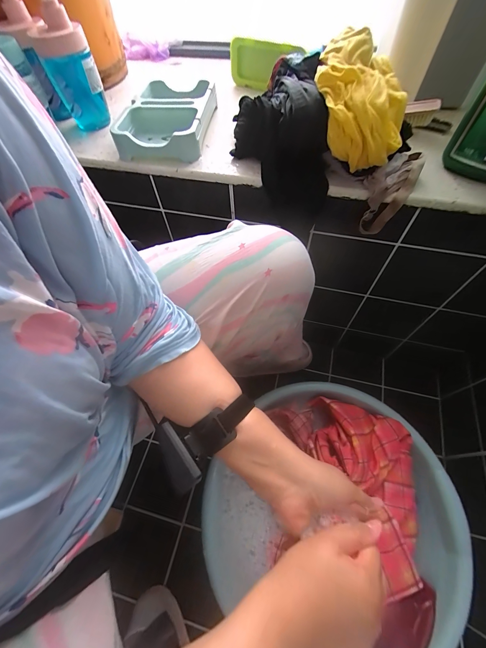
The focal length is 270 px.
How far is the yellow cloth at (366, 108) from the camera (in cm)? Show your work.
Edges: (349, 27), (377, 166)
True size ≈ 19.7 cm
Size in the image = √((377 − 349)² + (166 − 27)²) = 142 px
Distance from the camera = focal length × true size ÷ size in the image = 270 × 19.7 ÷ 142 = 37.5 cm
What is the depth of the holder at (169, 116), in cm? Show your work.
Edges: (111, 124), (209, 123)
True size ≈ 18.5 cm
Size in the image = √((209 − 111)² + (124 − 123)²) = 98 px
Distance from the camera = focal length × true size ÷ size in the image = 270 × 18.5 ÷ 98 = 51.0 cm
